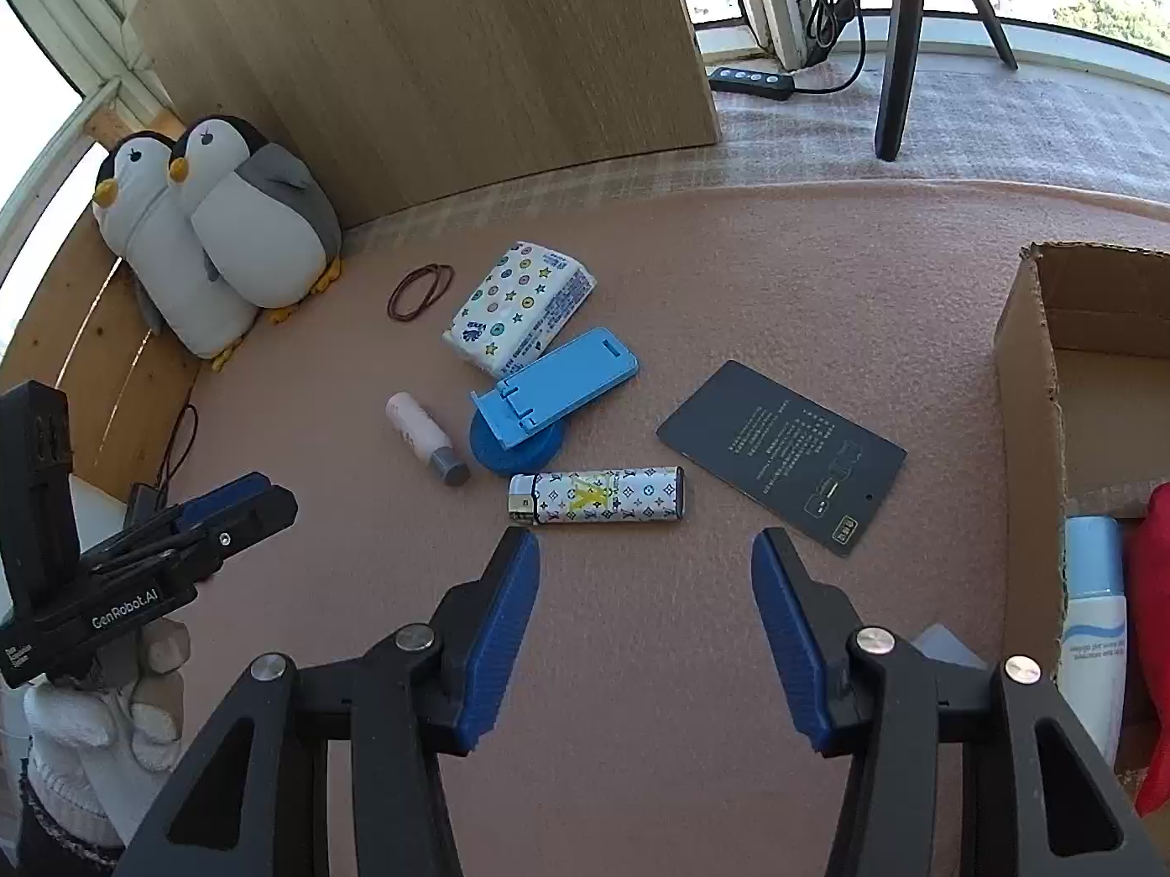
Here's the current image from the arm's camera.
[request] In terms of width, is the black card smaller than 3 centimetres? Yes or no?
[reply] no
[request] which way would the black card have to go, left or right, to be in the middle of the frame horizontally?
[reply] left
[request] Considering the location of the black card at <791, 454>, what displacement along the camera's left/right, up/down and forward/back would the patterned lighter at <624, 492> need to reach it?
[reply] right 7.0 centimetres, up 1.6 centimetres, back 0.7 centimetres
